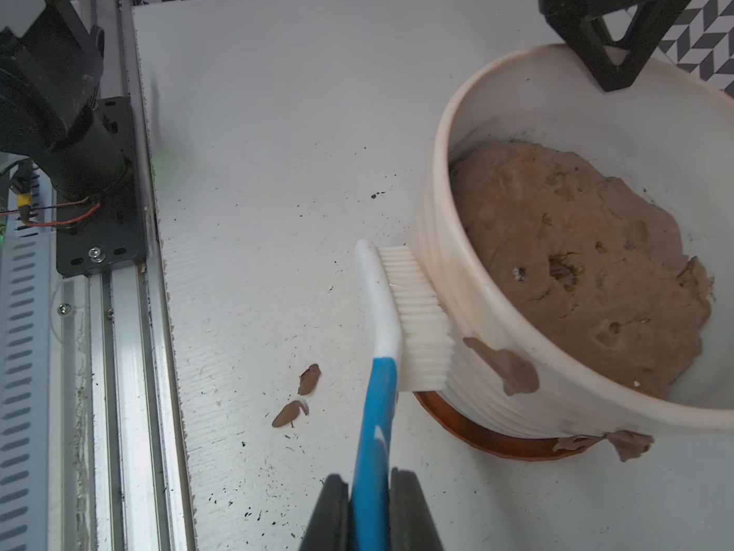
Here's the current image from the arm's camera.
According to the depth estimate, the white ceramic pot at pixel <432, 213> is 17.4 centimetres from the camera.
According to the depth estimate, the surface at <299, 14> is 45.8 centimetres from the camera.
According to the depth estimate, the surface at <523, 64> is 21.6 centimetres from the camera.
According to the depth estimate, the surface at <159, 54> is 39.8 centimetres from the camera.
